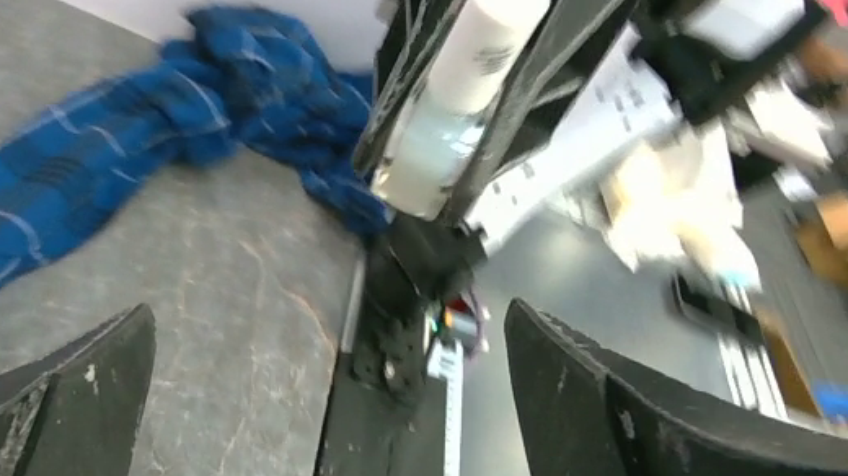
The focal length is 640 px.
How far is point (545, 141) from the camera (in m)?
0.21
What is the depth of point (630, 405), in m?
0.09
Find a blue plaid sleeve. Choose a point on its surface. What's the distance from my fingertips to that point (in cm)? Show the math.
Where the fingertips would meet: pixel (330, 316), depth ≈ 14.9 cm
Blue plaid sleeve: pixel (36, 198), depth ≈ 52.1 cm
Forward = object depth − fingertip depth = 52.1 − 14.9 = 37.2 cm
Right of the fingertips ≈ -24.5 cm
Down from the fingertips ≈ -5.0 cm
Total distance = √(forward² + right² + down²) = √(37.2² + (-24.5)² + (-5.0)²) = 44.8 cm
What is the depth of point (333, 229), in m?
0.70
